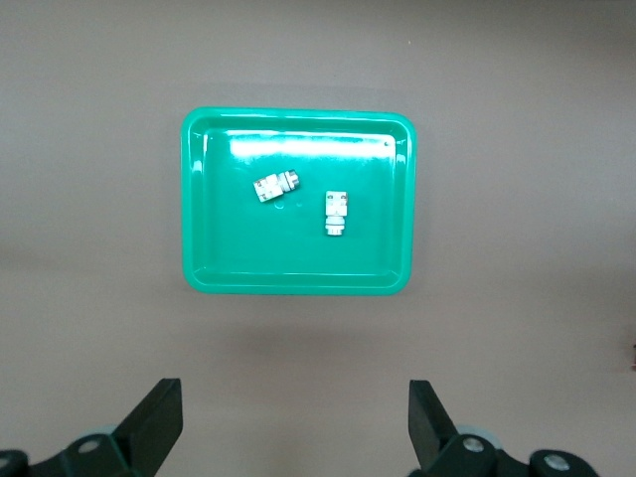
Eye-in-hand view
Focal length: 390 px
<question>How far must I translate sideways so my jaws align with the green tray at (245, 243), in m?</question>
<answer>Should be 0.104 m left.</answer>
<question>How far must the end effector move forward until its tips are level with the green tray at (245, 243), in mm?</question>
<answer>It's 421 mm.</answer>
